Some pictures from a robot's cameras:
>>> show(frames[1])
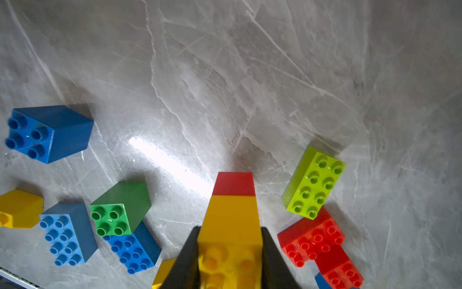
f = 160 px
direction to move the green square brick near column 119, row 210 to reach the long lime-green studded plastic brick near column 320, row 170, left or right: right
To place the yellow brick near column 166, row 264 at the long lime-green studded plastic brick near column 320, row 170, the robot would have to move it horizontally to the right in the image.
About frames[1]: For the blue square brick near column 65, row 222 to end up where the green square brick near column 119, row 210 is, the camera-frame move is 75 mm to the right, 22 mm up and 26 mm back.
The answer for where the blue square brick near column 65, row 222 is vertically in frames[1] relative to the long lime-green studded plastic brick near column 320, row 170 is down.
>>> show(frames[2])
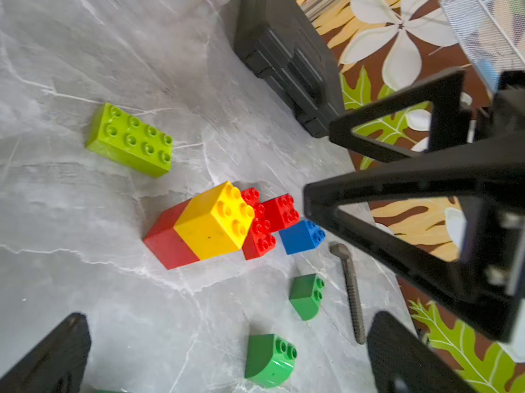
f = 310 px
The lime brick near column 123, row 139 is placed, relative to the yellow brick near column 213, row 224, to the left in this shot.
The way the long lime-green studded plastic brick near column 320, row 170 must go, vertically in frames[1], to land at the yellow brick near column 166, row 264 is down.
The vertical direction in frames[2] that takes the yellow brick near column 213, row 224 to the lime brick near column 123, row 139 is up.
